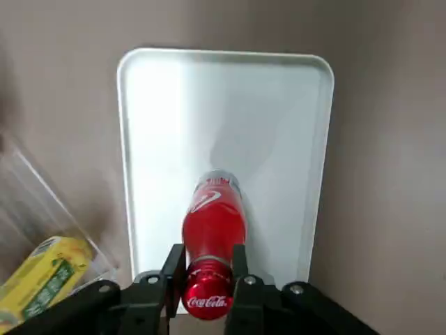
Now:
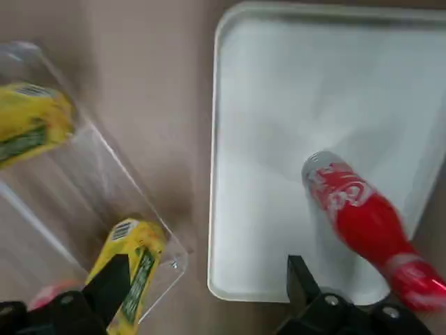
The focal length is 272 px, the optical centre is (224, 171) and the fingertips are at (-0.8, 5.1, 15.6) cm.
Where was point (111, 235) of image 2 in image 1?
[33, 252]
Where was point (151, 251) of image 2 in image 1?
[70, 264]
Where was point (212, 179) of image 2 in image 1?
[127, 195]
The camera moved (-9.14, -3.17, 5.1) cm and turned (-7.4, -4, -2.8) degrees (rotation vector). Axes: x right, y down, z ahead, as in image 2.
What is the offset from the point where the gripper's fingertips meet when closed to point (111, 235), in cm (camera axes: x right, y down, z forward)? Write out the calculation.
In image 1: (33, 252)
Lens distortion: small
With the camera's turn undone = (33, 252) rotated by (7.4, 4, 2.8) degrees = (62, 204)
Parallax in x = 62 - 111 = -49 px
Pixels from centre = 62 - 224 = -162 px
Depth = (focal length * move right - pixels from centre * move ahead) / parallax = (272 * (-9.14) - (-162) * 5.1) / (-49) = (-2486.08 - (-826.2)) / (-49) = -1659.88 / (-49) = 33.9 cm
Right of the camera ~ -14.2 cm
Down from the camera ~ 8.1 cm
From the fingertips = (right, down, depth) - fingertips = (-14.2, 8.1, 33.9) - (-0.8, 5.1, 15.6) = (-13.4, 3.0, 18.3) cm
Is that point where the fingertips would close? no
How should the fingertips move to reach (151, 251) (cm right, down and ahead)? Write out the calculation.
In image 1: (70, 264)
Lens distortion: small
With the camera's turn undone = (70, 264) rotated by (7.4, 4, 2.8) degrees = (95, 217)
Parallax in x = 95 - 151 = -56 px
Pixels from centre = 95 - 224 = -129 px
Depth = (focal length * move right - pixels from centre * move ahead) / parallax = (272 * (-9.14) - (-129) * 5.1) / (-56) = (-2486.08 - (-657.9)) / (-56) = -1828.18 / (-56) = 32.6 cm
Right of the camera = (x - centre x) * depth / focal length = (151 - 224) * 32.6 / 272 = -8.7 cm
Down from the camera = (y - centre y) * depth / focal length = (251 - 171) * 32.6 / 272 = 9.6 cm
From the fingertips = (right, down, depth) - fingertips = (-8.7, 9.6, 32.6) - (-0.8, 5.1, 15.6) = (-7.9, 4.5, 17.0) cm
Is that point where the fingertips would close? no
